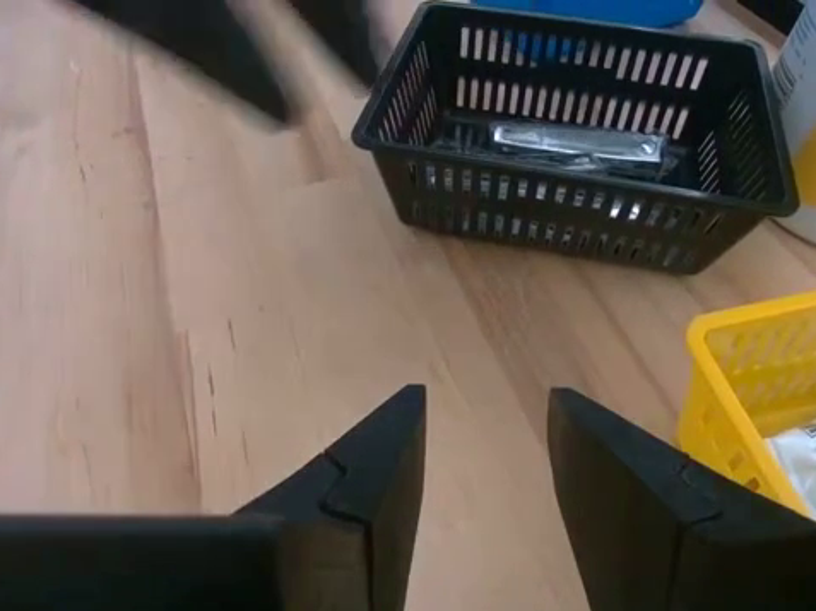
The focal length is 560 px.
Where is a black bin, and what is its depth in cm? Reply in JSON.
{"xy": [486, 62], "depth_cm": 27.1}
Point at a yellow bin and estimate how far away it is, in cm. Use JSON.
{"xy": [794, 353], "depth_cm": 16.9}
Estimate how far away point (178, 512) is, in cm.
17.4
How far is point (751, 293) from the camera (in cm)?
22.9
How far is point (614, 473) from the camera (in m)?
0.076
